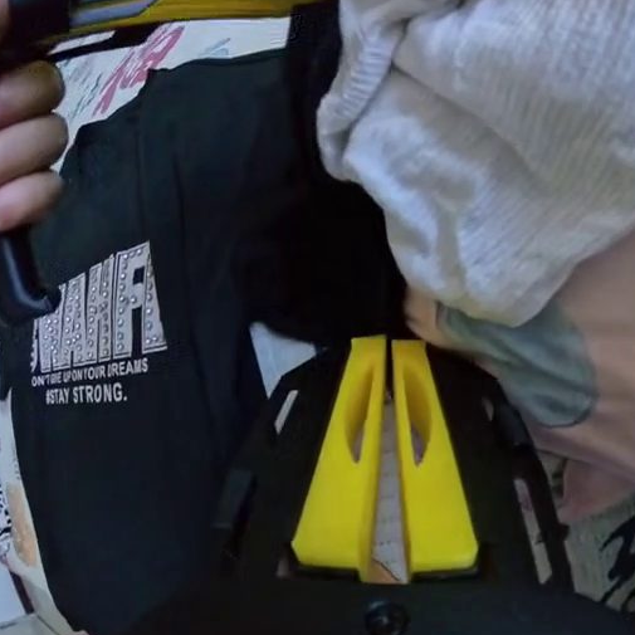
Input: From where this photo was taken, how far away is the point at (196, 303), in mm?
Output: 252 mm
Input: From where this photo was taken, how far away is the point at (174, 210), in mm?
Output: 278 mm
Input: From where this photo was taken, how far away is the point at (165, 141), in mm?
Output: 302 mm
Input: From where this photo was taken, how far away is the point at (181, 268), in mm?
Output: 264 mm
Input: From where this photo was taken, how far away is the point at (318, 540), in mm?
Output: 59 mm
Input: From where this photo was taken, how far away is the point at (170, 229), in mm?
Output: 277 mm
